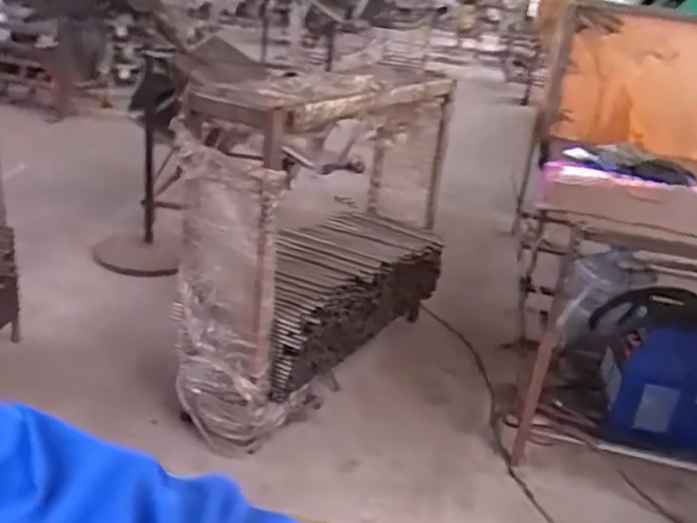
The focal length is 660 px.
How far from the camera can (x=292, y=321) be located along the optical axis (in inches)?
62.24

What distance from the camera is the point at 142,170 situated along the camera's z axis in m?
2.781

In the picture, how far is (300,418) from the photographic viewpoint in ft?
6.194

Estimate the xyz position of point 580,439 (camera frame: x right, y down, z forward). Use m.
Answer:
(0.613, 0.470, 1.754)

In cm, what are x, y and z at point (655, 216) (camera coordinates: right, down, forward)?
(82.9, -12.2, 179.5)

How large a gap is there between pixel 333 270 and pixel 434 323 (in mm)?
683

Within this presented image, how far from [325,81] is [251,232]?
0.609 meters

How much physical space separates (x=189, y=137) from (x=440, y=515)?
1.073 meters

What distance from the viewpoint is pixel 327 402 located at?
193.3 cm

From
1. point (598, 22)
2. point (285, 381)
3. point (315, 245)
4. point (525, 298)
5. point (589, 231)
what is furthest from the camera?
point (525, 298)

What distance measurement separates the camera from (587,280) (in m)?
2.182

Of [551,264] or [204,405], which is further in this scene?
[551,264]

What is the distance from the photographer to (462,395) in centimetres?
202.7

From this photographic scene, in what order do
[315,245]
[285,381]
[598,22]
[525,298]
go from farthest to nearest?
[525,298]
[598,22]
[315,245]
[285,381]

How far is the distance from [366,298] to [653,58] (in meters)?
1.267

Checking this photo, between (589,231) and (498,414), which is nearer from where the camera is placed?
(589,231)

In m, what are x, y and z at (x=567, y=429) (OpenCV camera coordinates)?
(0.590, 0.453, 1.785)

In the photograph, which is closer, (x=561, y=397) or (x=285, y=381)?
(x=285, y=381)

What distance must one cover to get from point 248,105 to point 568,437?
3.877 ft

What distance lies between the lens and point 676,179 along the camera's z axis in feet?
6.286

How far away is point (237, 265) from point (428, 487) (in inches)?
29.68

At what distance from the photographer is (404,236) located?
7.516 ft

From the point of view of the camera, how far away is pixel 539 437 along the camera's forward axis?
5.865ft
